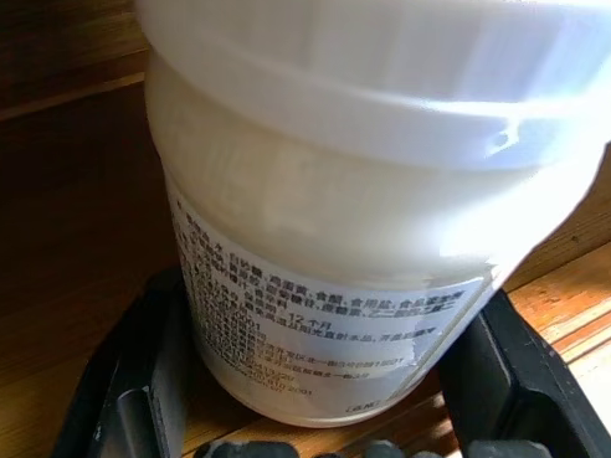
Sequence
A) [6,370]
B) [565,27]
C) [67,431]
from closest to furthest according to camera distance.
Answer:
[565,27]
[67,431]
[6,370]

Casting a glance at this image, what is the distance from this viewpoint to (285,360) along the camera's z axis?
70 millimetres

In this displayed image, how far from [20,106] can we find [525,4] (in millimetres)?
146

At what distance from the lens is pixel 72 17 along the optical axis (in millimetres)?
157

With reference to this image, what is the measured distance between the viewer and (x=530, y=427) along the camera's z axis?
73 millimetres

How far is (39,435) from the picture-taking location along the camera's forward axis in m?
0.094

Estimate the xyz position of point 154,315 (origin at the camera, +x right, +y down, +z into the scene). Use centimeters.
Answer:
(-2.6, 1.5, 8.2)

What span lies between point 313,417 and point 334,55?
6.4 centimetres

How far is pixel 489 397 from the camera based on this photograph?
0.077 m

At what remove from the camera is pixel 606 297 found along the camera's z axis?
0.121 metres

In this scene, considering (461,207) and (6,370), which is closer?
(461,207)

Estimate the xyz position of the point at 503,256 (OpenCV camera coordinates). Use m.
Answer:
(0.023, 0.003, 0.058)

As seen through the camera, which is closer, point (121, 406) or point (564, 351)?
point (121, 406)

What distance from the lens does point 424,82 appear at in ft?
0.145

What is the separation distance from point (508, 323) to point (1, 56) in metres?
0.159

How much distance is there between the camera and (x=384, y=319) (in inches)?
2.42

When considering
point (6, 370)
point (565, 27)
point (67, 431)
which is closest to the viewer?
point (565, 27)

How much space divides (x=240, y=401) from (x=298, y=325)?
0.034m

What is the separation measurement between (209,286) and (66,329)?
0.059 metres

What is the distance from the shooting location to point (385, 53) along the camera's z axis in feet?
0.141

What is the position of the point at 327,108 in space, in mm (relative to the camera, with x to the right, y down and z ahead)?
(2, -11, 47)

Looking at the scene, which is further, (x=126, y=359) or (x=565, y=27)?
(x=126, y=359)
